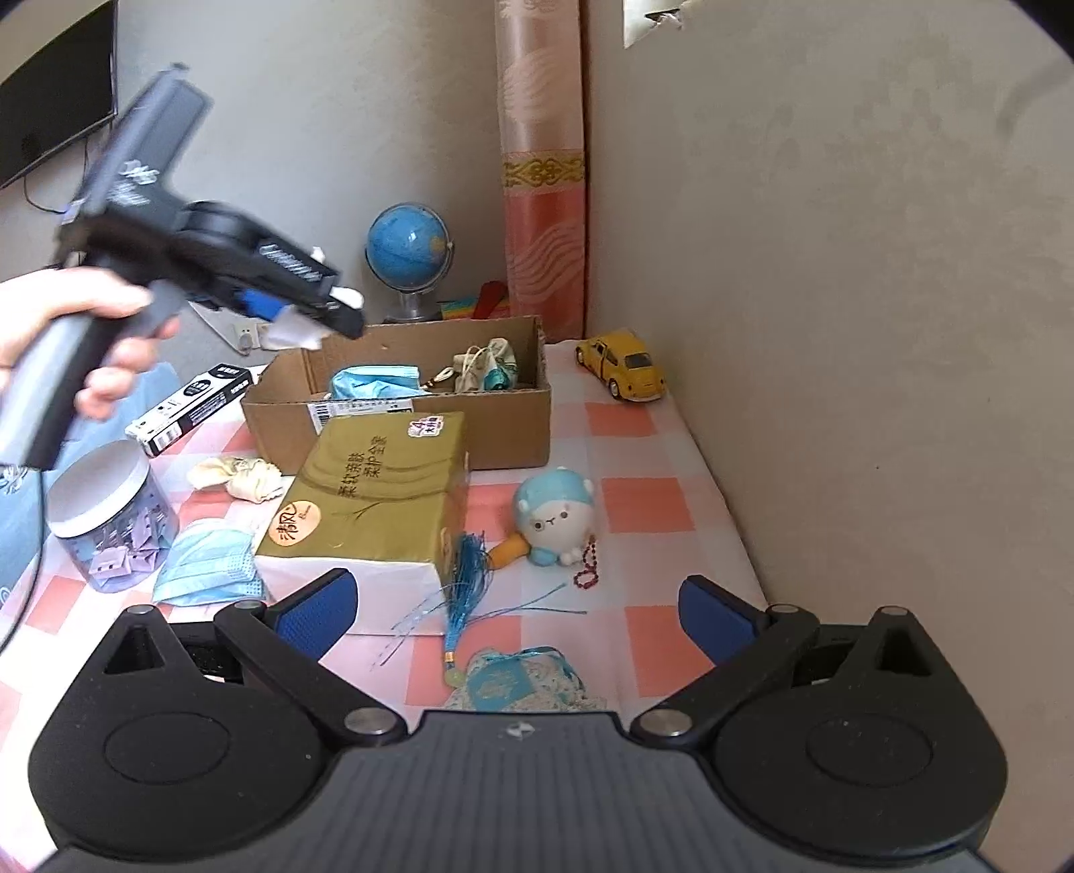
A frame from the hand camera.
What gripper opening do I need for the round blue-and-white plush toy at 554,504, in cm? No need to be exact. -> 4 cm
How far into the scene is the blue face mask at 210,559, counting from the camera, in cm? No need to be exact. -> 25 cm
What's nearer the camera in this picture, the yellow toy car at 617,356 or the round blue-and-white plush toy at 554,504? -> The round blue-and-white plush toy
